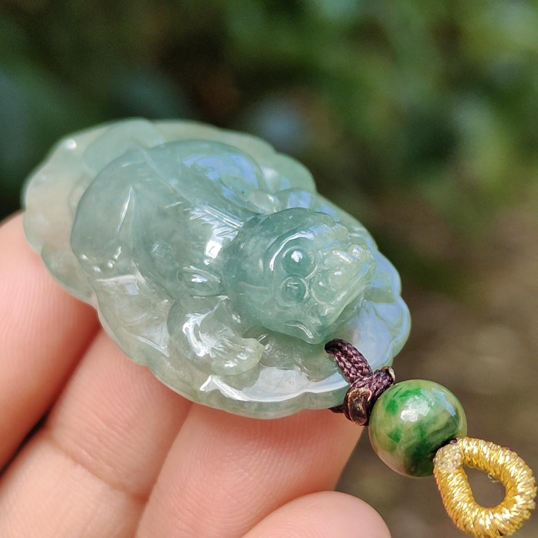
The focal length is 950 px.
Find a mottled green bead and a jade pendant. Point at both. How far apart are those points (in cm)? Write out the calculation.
Mottled green bead: at (414, 425), depth ≈ 8.2 cm
Jade pendant: at (215, 262), depth ≈ 9.6 cm
Offset in the image plane ≈ 2.3 cm
Depth offset = 9.6 - 8.2 = 1.4 cm
Total distance = √(offset in the image plane² + depth offset²) = √(2.3² + 1.4²) = 2.7 cm
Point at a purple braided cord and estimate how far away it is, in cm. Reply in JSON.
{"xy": [358, 381], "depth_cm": 8.7}
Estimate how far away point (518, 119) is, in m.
0.137
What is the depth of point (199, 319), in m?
0.094
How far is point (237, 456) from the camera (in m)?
0.097
